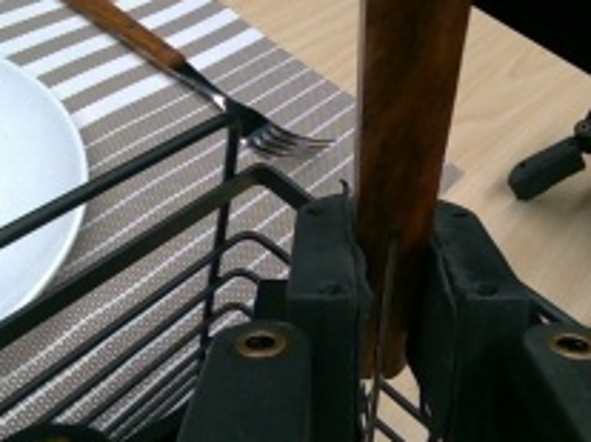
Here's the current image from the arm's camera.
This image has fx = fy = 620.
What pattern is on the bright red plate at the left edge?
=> The plate is plain white, not red.
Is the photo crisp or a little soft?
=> A little soft and low-resolution.
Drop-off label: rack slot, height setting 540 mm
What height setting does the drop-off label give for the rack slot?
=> The label gives a height setting of 540 mm.
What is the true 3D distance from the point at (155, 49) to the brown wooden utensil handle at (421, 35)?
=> Around 303 mm
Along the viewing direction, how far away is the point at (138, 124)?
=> Around 321 mm
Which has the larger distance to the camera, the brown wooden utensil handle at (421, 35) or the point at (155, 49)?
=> The point at (155, 49)
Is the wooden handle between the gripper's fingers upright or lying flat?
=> Roughly upright.
